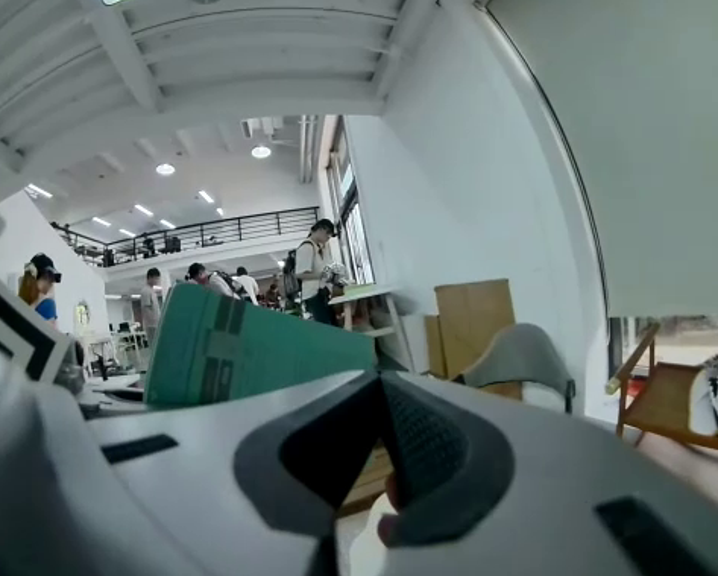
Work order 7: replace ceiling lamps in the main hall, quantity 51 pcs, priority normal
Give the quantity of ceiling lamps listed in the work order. 51 pcs
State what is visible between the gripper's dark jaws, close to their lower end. Something that looks like a fingertip
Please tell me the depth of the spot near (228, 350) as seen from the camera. 16 centimetres.
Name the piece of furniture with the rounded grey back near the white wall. A chair
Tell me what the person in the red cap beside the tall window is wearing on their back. The cap is black, not red; they're wearing a backpack
